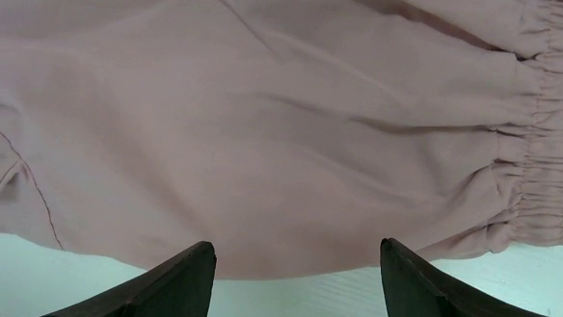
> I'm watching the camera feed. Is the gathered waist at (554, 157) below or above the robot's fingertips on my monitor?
Above
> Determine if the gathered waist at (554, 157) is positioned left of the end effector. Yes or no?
No
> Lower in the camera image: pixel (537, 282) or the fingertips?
Pixel (537, 282)
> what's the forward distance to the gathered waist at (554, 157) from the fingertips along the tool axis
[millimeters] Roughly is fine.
60 mm
